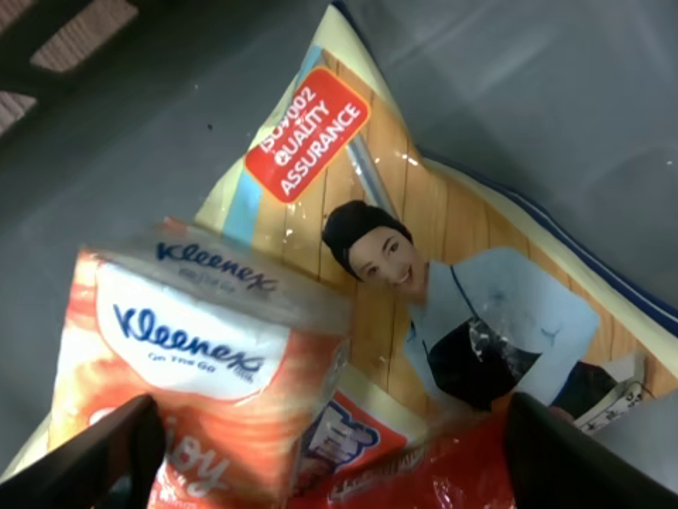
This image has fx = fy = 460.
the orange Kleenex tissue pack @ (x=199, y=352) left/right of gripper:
left
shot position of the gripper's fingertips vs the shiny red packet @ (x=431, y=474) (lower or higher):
higher
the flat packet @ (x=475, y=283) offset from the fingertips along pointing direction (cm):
2
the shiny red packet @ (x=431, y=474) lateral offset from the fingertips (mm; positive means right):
24
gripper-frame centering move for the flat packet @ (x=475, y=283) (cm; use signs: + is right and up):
[3, 2]
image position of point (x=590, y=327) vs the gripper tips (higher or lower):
higher
